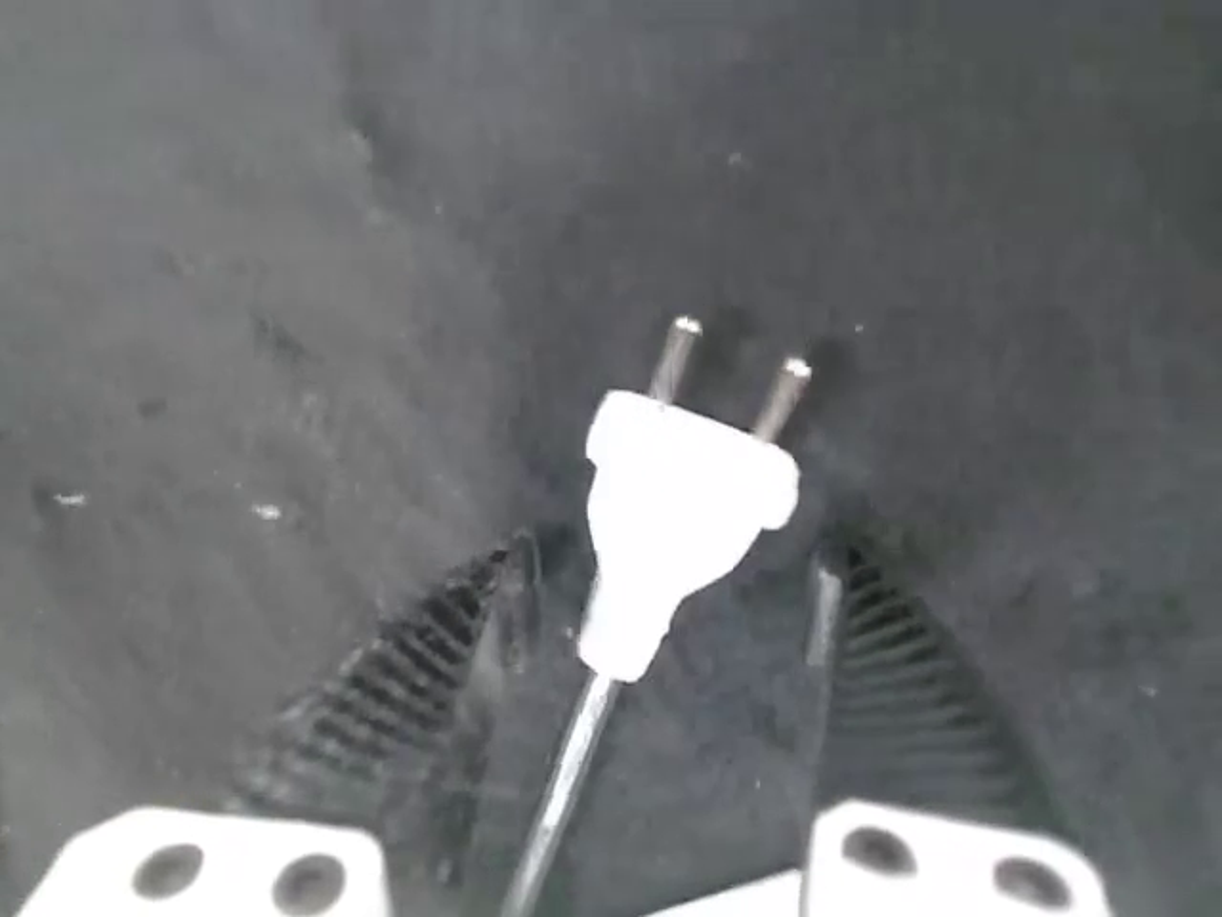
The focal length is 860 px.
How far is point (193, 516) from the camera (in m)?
0.124
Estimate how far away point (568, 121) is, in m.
0.096
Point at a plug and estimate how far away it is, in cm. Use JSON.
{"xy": [684, 491], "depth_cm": 11.0}
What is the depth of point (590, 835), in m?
0.144
